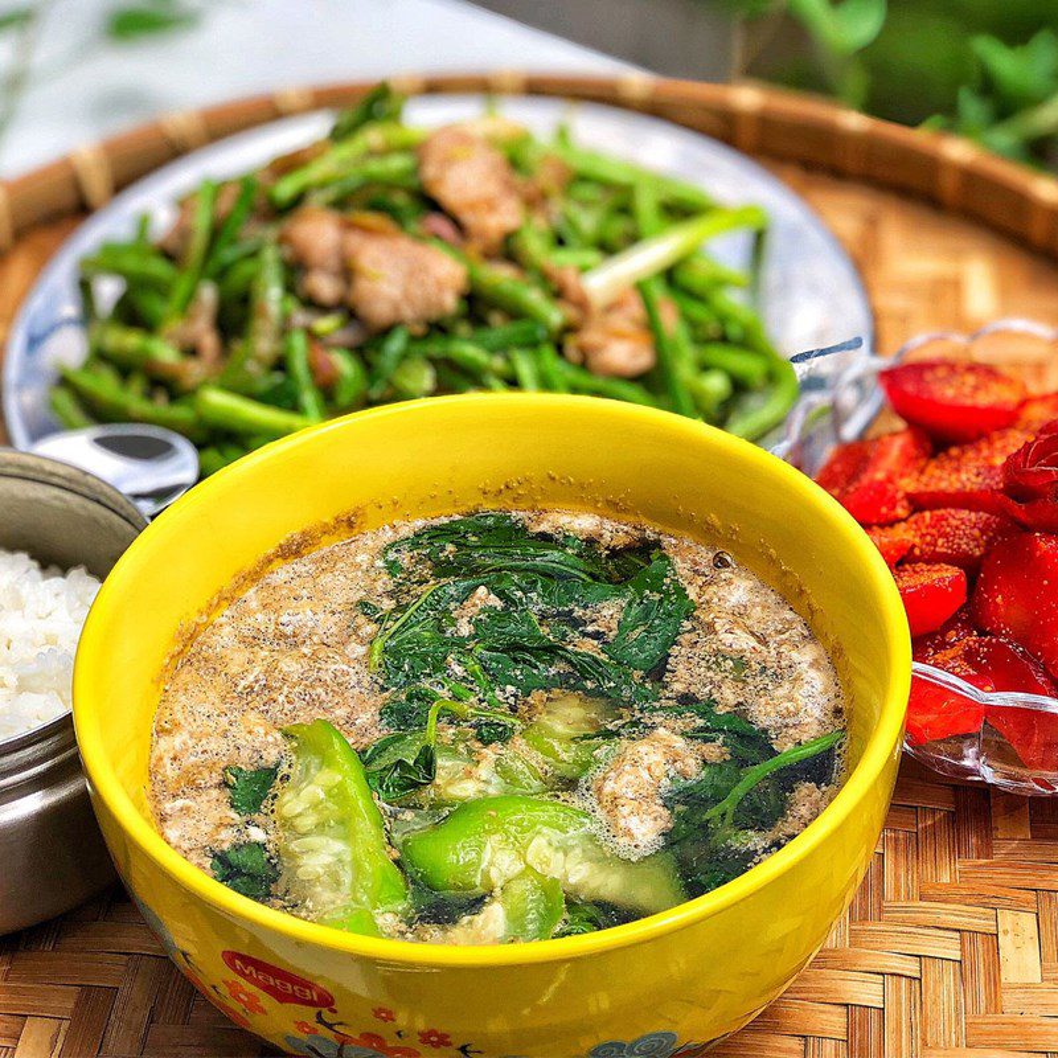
how long the stir-fried dish at (422, 287) in real life
A) 330 mm
B) 187 mm
C) 581 mm
=> B) 187 mm
Estimate the distance that separates the pork slice at (472, 185) and the stir-fried dish at (422, 287).
A) 13 mm
B) 45 mm
C) 30 mm
D) 20 mm
=> B) 45 mm
